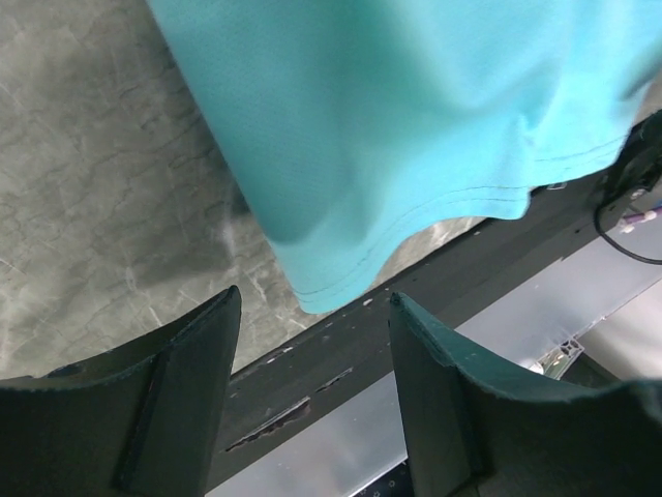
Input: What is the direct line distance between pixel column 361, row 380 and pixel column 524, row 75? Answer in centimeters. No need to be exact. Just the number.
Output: 23
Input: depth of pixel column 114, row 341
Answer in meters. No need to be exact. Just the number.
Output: 0.16
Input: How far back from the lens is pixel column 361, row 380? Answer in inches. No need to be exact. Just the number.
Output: 12
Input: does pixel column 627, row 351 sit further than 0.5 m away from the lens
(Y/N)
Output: Y
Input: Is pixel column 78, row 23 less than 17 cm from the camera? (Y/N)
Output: Y
